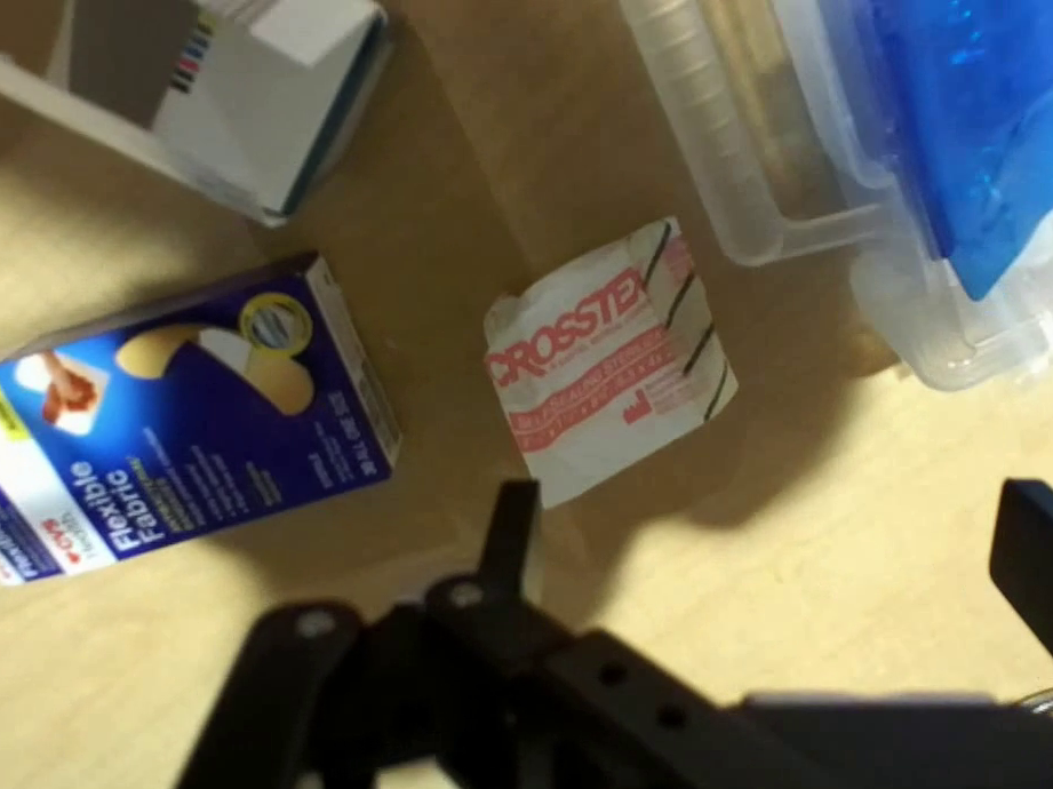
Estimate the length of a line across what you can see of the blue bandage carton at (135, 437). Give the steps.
True span ~ 7.2 cm
Endpoints: (98, 326), (171, 545)
Span in pixels = sqrt((171 - 98)**2 + (545 - 326)**2) = 231 px
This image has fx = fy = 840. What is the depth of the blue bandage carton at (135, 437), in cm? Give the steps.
Distance = focal length * true span / span in pixels = 840 * 7.2 / 231 = 26.2 cm
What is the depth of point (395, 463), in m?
0.272
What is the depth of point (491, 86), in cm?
25.1
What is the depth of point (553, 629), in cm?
10.7
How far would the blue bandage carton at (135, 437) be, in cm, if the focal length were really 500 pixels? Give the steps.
Distance = focal length * true span / span in pixels = 500 * 7.2 / 231 = 15.6 cm
